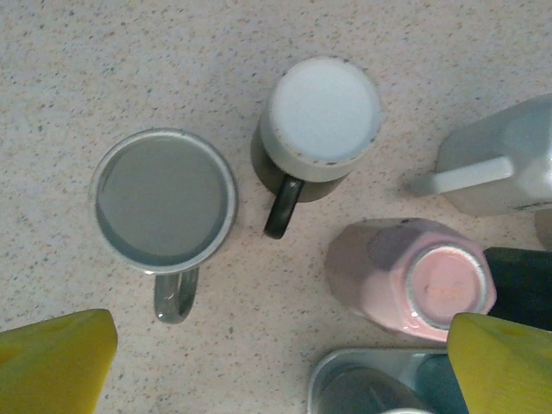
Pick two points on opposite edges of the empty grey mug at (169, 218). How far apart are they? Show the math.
Physical size: about 7.1 cm
Edge pixels: (117, 254), (233, 175)
Size in pixels = sqrt((233 - 117)^2 + (254 - 175)^2) = 140 px
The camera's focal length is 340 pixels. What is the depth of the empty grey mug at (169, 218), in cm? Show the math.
Depth = focal length * physical size / size in pixels = 340 * 7.1 / 140 = 17.2 cm
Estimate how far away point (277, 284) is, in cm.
28.4
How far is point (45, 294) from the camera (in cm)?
27.0
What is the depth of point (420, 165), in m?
0.302
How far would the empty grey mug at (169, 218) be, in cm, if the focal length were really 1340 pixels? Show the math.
Depth = focal length * physical size / size in pixels = 1340 * 7.1 / 140 = 68.0 cm
